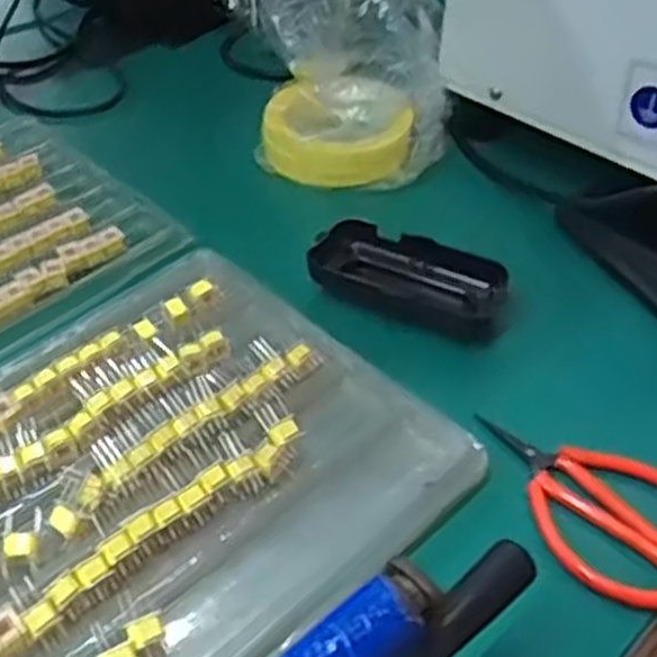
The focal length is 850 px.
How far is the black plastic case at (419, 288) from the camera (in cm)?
50.3
